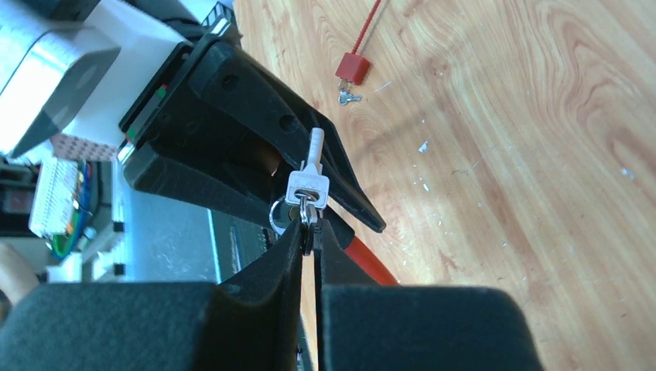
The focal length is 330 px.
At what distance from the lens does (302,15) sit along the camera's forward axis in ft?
1.656

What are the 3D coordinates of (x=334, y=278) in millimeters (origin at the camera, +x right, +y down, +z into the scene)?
(2, 24, 82)

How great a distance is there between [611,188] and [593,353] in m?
0.120

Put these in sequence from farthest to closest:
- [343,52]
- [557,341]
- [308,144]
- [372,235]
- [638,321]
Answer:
1. [343,52]
2. [372,235]
3. [557,341]
4. [638,321]
5. [308,144]

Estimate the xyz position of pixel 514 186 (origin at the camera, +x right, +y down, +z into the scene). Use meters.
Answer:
(0.162, 0.003, 0.284)

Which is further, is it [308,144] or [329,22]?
[329,22]

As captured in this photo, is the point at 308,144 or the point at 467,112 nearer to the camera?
the point at 308,144

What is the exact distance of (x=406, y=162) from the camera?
1.161 ft

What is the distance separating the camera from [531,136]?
0.281 m

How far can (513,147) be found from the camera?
0.289 metres

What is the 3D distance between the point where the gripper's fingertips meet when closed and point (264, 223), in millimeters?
38

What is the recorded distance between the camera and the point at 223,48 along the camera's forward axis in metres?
0.129

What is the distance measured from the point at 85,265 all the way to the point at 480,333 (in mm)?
1189

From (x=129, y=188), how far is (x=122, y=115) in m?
0.830

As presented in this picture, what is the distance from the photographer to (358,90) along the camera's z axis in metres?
0.411

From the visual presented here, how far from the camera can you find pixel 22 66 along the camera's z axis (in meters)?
0.088

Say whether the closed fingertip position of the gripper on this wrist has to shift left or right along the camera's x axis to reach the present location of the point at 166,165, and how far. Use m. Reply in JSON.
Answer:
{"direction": "left", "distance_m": 0.062}

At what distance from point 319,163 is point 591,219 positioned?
0.224 metres

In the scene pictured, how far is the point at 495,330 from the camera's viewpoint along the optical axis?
31 millimetres

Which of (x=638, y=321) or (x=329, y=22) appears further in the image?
(x=329, y=22)

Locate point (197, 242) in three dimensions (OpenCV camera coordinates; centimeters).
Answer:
(-23.0, 10.6, 60.0)

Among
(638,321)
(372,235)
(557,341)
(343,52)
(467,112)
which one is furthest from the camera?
(343,52)

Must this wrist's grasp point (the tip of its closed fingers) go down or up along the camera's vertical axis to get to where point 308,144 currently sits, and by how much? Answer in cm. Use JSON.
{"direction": "up", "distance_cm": 3.8}

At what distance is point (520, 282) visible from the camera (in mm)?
270

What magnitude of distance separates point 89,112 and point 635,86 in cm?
34.3

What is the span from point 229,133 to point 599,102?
0.905 feet

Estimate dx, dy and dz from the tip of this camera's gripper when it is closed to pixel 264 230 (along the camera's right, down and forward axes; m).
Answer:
(-0.083, 0.050, 0.344)
